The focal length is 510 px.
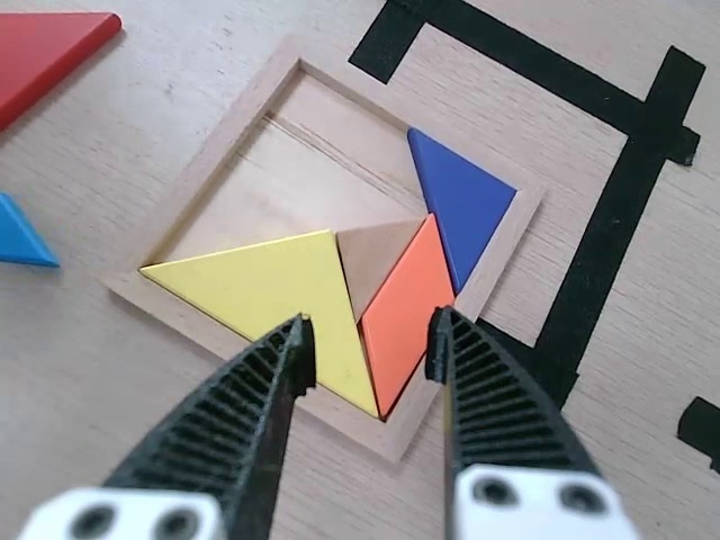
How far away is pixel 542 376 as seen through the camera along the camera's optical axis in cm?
19.3

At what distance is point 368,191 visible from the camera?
7.84 inches

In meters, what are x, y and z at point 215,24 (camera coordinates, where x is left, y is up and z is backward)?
(0.057, 0.098, -0.211)

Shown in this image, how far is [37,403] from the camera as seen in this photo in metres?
0.173

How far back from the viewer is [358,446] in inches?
7.08

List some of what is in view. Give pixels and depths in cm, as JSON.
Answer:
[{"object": "square wooden tray", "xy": [204, 163], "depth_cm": 19.5}, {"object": "dark blue triangle", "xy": [464, 203], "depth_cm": 19.7}, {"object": "orange parallelogram", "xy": [407, 316], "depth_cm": 18.4}, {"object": "plain wooden triangle", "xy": [377, 253], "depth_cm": 18.8}, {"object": "yellow triangle", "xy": [276, 293], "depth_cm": 18.1}]

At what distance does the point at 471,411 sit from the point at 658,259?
15.3cm

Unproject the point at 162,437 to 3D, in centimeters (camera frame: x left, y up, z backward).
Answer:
(3.4, -3.1, -9.1)

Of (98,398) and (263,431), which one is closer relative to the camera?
(263,431)

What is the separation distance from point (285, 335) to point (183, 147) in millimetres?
109

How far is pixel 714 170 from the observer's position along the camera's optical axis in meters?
0.219

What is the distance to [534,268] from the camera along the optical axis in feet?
0.660

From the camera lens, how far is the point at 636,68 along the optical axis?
0.226 metres

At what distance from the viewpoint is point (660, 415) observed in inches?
7.61

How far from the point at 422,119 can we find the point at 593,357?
0.376 feet

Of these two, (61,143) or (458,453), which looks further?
(61,143)

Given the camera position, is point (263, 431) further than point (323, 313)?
No

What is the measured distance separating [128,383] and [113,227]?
5.7 centimetres
